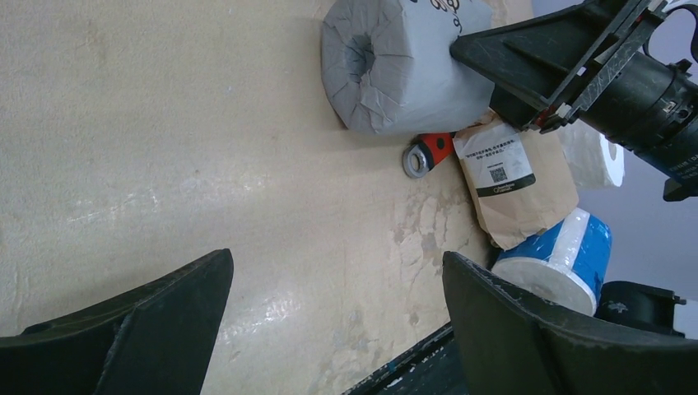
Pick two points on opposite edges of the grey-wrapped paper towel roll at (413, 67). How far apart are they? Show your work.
True size ≈ 11.6 cm
Opposite edges: (322, 67), (467, 67)
Apparent size = 467 - 322 = 145 px
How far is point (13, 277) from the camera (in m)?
0.165
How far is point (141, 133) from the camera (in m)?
0.206
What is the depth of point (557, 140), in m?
0.368
